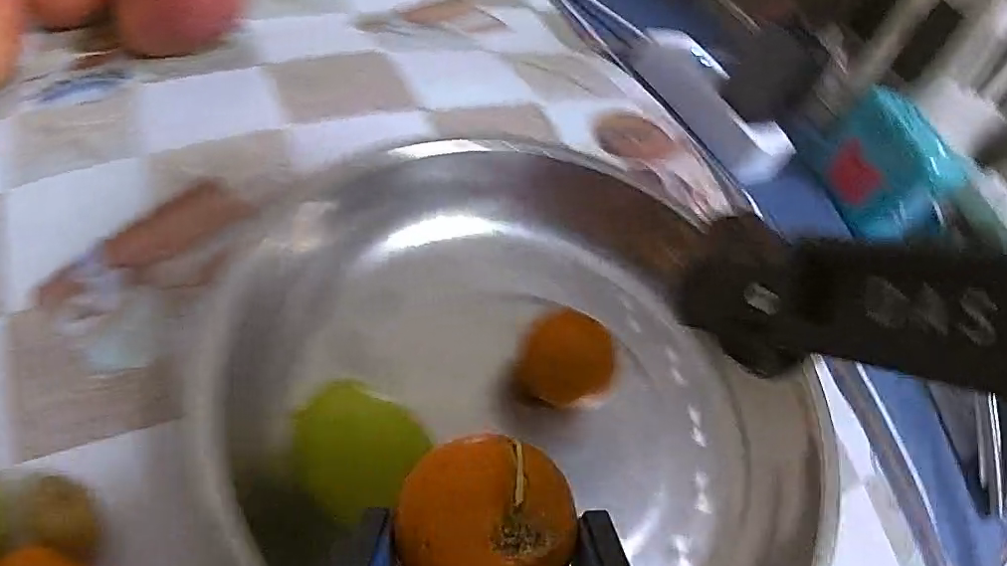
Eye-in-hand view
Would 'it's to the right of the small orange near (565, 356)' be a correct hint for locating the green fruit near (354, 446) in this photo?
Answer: no
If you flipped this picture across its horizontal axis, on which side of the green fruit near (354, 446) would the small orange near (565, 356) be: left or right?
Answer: right
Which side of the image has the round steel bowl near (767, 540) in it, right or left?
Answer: right
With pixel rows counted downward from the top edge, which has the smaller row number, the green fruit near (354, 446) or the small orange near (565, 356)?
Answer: the small orange
